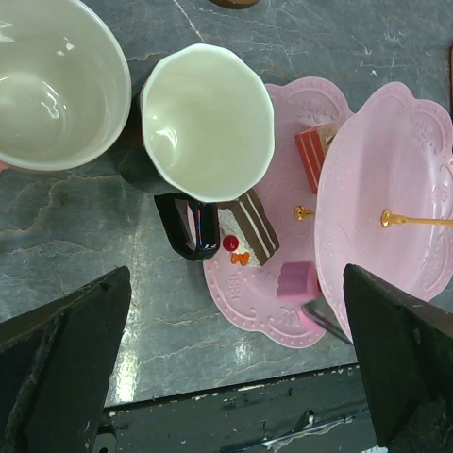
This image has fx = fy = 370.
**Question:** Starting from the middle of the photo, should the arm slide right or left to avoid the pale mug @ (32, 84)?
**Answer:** right

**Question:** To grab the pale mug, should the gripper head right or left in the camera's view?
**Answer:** left

